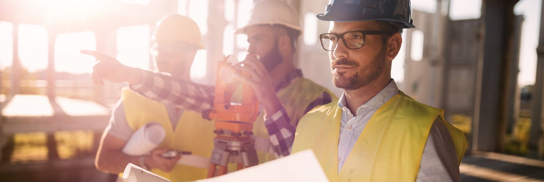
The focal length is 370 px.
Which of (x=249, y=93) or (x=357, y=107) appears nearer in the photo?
(x=357, y=107)

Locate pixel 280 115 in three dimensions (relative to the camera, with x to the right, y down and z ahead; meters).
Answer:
(0.03, 0.10, 1.44)

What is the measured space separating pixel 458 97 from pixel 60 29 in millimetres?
8999

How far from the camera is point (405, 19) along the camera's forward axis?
3.78 feet

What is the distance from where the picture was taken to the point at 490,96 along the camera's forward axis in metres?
6.03

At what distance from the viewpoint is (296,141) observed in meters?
1.28

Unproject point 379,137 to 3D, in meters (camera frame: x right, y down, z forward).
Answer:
(0.30, 0.13, 1.02)

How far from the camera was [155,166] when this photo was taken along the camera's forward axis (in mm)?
1707

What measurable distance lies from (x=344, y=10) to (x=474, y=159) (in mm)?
5108

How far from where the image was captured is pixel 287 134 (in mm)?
1454

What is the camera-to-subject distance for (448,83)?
888 cm

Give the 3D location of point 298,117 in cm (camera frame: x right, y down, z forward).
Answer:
(13, 13, 178)

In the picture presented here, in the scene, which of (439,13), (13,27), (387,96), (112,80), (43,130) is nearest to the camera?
(387,96)

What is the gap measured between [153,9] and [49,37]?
3.39 meters

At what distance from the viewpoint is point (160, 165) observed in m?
1.70

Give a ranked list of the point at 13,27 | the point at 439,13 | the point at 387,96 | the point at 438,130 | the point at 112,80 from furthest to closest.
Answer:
the point at 439,13 > the point at 13,27 > the point at 112,80 > the point at 387,96 > the point at 438,130

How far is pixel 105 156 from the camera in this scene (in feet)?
5.79

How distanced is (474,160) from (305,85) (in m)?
4.34

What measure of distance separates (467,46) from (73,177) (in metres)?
8.76

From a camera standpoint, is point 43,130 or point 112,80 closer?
point 112,80

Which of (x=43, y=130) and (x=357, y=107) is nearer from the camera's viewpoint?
(x=357, y=107)

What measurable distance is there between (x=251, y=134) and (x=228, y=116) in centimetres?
15

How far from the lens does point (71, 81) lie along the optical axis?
961cm
